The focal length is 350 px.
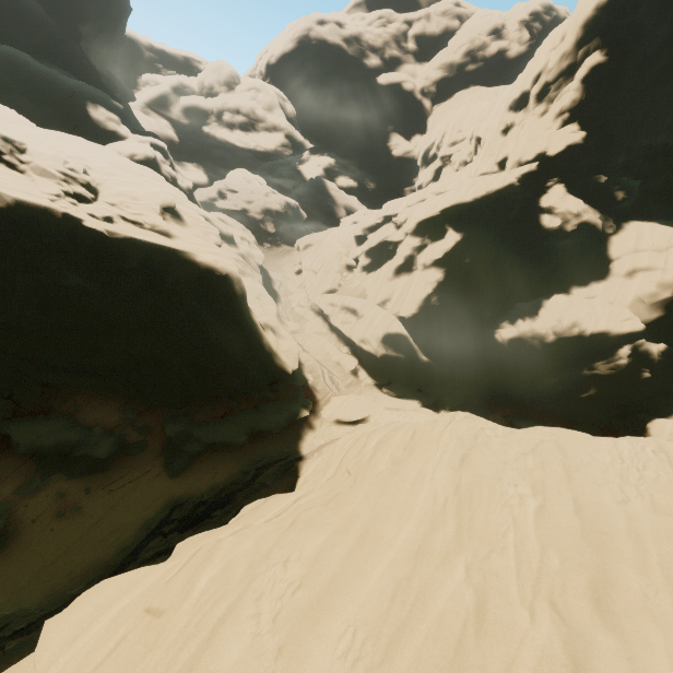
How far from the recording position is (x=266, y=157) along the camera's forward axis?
7280 centimetres

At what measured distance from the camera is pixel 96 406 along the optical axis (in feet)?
66.9

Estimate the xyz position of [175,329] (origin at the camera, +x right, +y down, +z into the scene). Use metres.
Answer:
(-9.07, -0.41, 19.75)

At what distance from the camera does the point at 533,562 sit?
7.86 meters

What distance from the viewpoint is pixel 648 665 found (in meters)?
5.53

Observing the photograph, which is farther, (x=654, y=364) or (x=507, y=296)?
(x=507, y=296)

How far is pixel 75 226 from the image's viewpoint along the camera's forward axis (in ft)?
55.4

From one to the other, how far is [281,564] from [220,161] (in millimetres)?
84251

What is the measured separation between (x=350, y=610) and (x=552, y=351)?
26512 millimetres

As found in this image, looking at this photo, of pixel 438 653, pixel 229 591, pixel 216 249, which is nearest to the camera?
pixel 438 653

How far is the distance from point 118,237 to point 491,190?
2791 centimetres

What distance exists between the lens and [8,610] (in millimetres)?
14485

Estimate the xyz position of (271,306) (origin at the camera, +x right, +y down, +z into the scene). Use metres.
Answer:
(-5.66, -2.64, 30.51)

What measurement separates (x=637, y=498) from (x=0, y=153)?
2911 centimetres

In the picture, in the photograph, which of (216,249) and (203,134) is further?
(203,134)

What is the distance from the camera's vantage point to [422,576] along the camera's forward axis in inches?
300

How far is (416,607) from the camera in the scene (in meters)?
7.16

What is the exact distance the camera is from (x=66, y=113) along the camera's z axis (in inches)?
1511

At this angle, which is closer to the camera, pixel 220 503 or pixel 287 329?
pixel 220 503

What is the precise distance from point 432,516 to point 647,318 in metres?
26.5

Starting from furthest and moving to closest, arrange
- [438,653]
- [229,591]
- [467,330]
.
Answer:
[467,330], [229,591], [438,653]

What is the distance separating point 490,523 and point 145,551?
16335 mm

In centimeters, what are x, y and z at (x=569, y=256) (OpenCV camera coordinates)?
(1996, -689, 2982)
